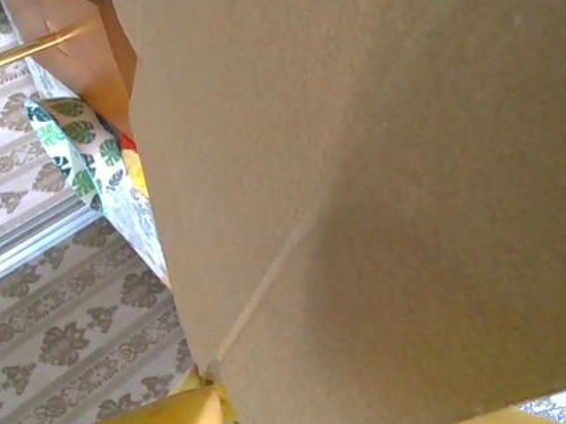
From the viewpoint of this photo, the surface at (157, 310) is 81.3 cm away.
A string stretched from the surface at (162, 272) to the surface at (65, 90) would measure 26.6 cm.
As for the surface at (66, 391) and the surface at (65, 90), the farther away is the surface at (66, 391).
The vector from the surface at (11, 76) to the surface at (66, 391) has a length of 43.1 cm.
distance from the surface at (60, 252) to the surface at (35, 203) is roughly 8.7 cm
